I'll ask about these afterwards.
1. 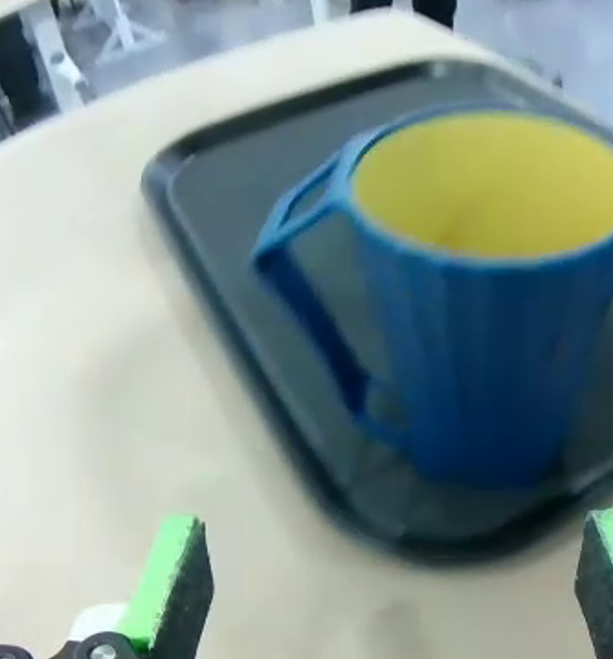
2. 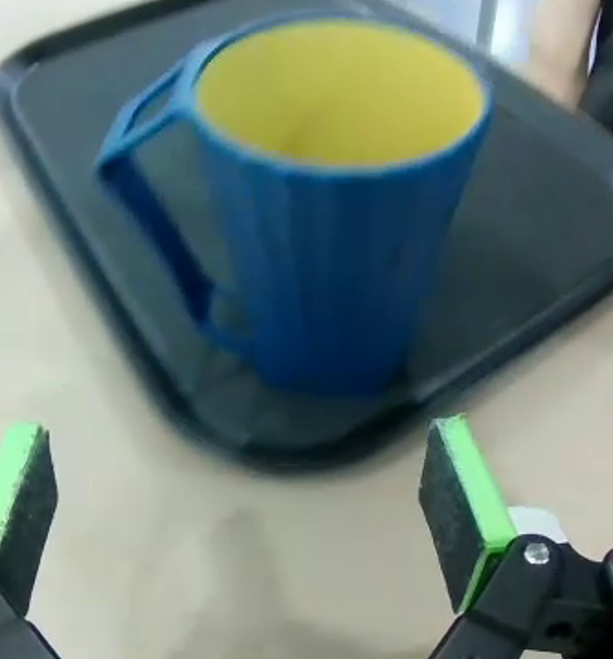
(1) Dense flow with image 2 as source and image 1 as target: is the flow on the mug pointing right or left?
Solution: right
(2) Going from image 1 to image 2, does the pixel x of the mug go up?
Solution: no
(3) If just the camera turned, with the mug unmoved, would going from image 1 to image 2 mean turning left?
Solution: no
